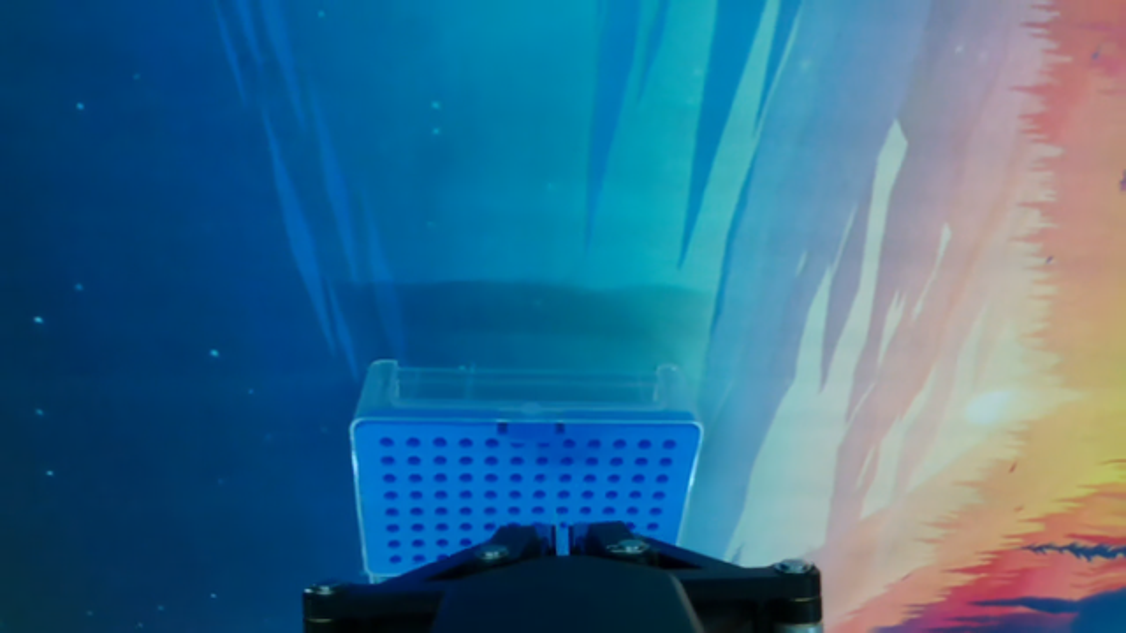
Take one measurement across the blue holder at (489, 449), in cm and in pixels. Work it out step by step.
True size ~ 12.4 cm
Opposite edges: (355, 473), (699, 430)
Size in pixels = sqrt((699 - 355)**2 + (473 - 430)**2) = 347 px
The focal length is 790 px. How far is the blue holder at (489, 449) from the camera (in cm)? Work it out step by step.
Distance from the camera = focal length * true size / size in pixels = 790 * 12.4 / 347 = 28.2 cm
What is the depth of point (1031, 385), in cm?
32.4
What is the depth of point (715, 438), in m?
0.330
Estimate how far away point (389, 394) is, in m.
0.290
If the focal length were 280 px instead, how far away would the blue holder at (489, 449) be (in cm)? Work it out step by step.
Distance from the camera = focal length * true size / size in pixels = 280 * 12.4 / 347 = 10.0 cm
